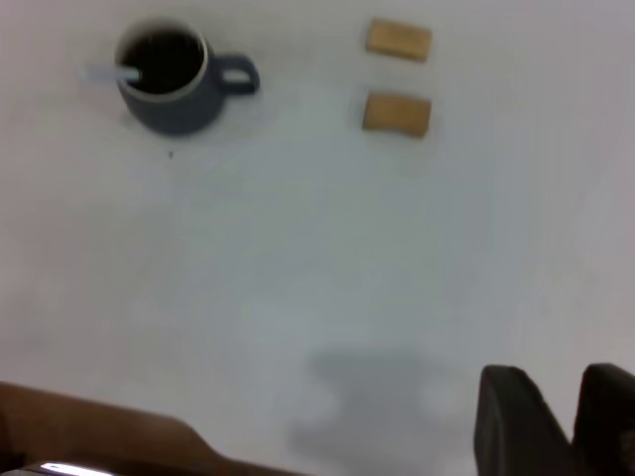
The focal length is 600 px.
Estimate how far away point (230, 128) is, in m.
0.593
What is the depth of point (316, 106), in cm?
60.1
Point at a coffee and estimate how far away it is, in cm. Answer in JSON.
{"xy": [169, 55], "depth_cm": 55.3}
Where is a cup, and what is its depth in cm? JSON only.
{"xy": [182, 89], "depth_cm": 51.2}
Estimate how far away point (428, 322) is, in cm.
56.4
